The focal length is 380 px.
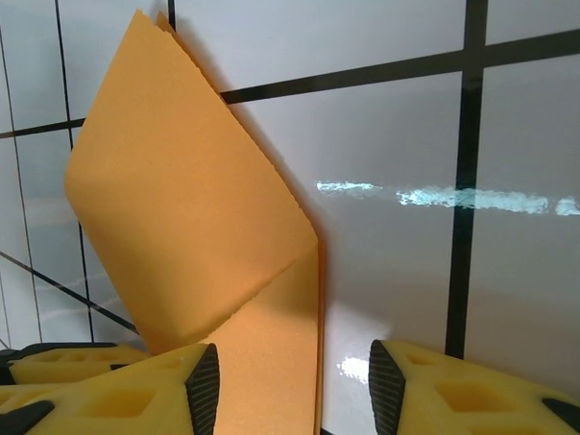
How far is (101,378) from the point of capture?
0.07 meters

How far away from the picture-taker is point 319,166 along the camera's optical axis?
0.330 ft

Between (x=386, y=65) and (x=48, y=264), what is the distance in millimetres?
258

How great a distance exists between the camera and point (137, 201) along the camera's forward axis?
152 millimetres

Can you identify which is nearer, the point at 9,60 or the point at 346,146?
the point at 346,146

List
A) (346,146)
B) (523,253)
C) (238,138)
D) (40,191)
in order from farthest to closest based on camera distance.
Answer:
(40,191) > (238,138) > (346,146) > (523,253)

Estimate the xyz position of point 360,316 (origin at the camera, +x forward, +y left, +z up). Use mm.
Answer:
(98, -18, -26)

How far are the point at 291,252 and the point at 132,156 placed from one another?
83 millimetres

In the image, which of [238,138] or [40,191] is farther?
[40,191]

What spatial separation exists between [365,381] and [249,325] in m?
0.04

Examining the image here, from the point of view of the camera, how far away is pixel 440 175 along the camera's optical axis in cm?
8.1

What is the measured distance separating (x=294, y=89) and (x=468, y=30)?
4.4 cm

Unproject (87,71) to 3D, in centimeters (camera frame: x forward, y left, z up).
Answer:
(17.9, 9.6, 6.9)

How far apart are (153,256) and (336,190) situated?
0.09 m

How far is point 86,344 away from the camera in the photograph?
16.9cm

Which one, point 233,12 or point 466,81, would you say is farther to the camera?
point 233,12

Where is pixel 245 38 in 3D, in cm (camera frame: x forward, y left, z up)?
(11.1, 1.3, 5.2)

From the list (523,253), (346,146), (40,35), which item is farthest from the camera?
(40,35)

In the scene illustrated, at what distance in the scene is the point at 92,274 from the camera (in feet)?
0.68

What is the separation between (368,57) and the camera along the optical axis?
0.288ft

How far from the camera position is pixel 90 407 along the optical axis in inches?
2.58

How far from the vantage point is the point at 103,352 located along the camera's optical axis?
160mm

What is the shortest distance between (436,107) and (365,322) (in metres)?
0.06
